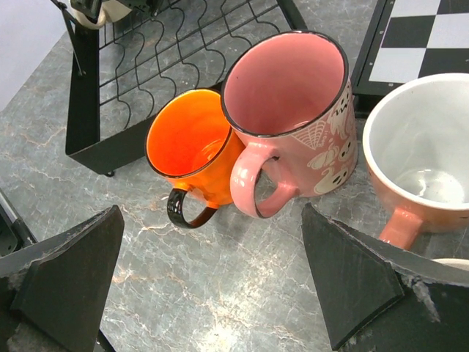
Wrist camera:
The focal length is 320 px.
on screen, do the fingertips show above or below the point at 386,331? Above.
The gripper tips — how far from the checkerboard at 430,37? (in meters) Approximately 0.254 meters.
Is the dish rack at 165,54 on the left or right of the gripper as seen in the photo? Left.
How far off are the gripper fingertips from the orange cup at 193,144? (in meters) Approximately 0.185 meters.
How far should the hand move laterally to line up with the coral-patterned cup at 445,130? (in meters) 0.157 meters right.
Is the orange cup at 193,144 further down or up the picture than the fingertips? Up.
